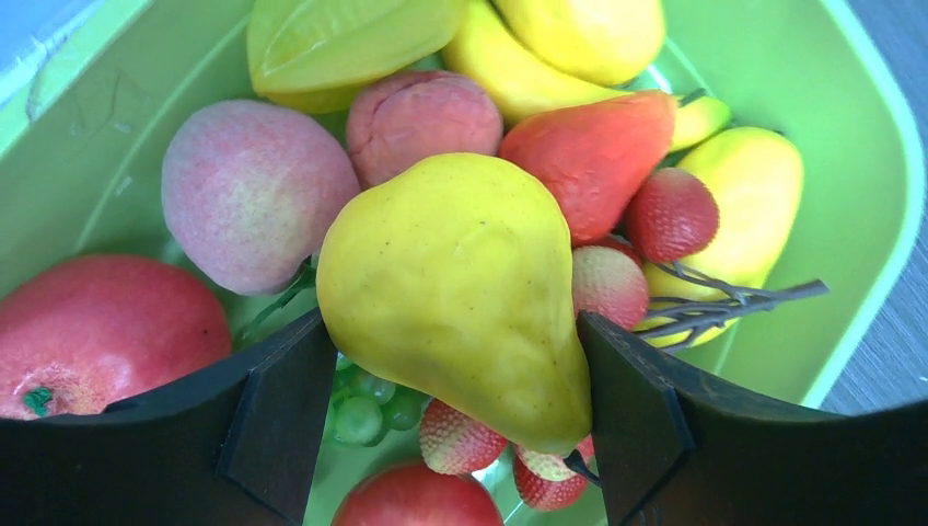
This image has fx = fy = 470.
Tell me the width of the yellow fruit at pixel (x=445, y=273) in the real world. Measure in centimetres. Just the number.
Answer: 7.1
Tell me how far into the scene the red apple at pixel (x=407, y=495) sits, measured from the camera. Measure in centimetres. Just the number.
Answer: 18.1
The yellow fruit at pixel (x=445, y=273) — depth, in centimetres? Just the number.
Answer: 11.1
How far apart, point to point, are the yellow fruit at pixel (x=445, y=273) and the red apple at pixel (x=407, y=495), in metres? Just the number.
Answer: 0.113
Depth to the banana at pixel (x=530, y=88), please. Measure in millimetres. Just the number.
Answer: 207
